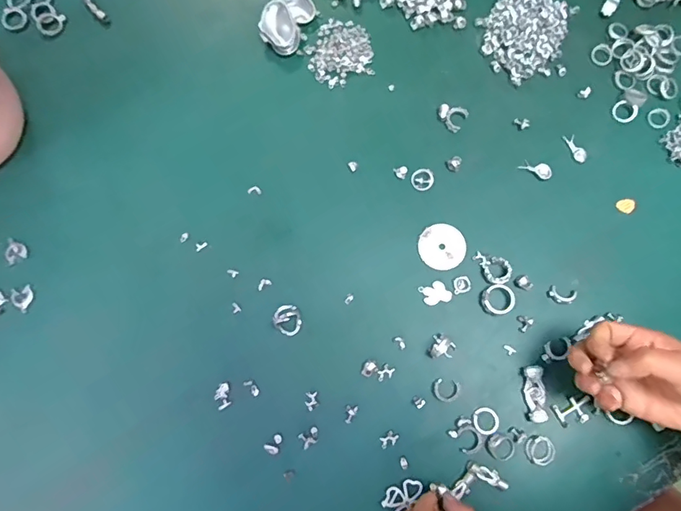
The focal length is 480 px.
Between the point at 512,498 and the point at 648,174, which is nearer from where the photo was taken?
the point at 512,498

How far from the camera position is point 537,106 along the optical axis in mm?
459

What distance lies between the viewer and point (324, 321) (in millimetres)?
424

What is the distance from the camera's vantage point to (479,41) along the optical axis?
0.481 meters

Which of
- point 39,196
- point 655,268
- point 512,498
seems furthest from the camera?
point 39,196

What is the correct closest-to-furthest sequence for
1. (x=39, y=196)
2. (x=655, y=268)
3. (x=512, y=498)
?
(x=512, y=498), (x=655, y=268), (x=39, y=196)

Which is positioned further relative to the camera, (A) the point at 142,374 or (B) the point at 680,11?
(B) the point at 680,11

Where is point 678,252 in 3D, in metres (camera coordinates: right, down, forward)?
(0.316, -0.003, 0.421)

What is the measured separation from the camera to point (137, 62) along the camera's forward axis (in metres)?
0.496

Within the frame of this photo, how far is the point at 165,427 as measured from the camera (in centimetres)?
41.5

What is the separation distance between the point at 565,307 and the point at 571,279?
27 millimetres

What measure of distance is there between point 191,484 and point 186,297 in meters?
0.156

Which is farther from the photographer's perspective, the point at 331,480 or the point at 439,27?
the point at 439,27

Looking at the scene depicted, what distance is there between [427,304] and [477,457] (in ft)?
0.441

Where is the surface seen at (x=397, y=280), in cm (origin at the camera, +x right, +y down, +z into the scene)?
(5.3, 2.3, 42.8)

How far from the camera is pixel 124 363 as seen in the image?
0.429 metres

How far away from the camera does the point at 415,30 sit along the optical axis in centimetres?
48.6

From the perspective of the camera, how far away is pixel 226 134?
473 mm

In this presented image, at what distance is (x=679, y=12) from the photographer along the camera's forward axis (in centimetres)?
47.3

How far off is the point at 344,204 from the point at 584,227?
0.740ft

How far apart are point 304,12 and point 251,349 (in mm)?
334

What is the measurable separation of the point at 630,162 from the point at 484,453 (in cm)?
30.7

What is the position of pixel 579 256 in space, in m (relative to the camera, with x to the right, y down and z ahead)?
(0.222, 0.001, 0.425)
